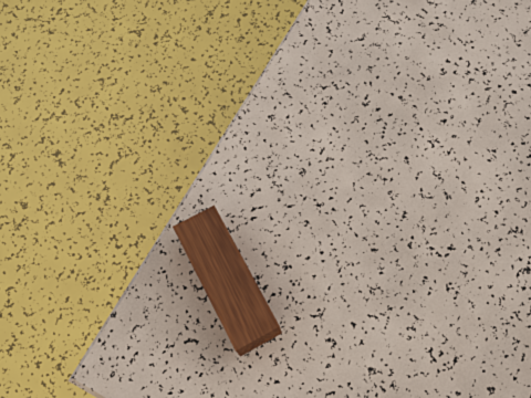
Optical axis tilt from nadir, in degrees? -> about 22°
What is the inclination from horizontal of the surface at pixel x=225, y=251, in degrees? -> about 0°
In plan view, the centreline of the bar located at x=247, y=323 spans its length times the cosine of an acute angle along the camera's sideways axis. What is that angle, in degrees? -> about 62°
